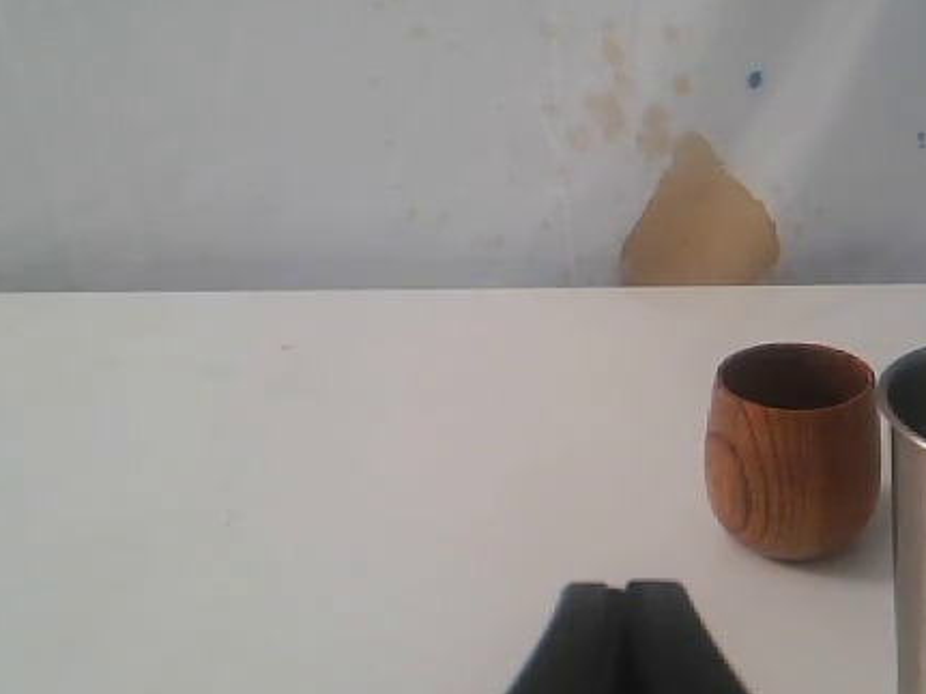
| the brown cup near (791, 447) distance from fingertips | 11.6 inches |
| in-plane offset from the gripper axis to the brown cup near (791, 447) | 2.8 inches to the right and 4.0 inches down |
